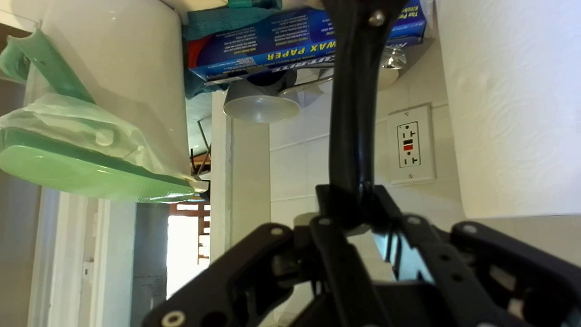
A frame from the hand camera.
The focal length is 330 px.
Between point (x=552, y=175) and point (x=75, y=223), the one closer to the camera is point (x=552, y=175).
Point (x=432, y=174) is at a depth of 49 cm.
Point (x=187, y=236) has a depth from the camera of 388 cm.
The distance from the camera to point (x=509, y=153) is 29 cm.
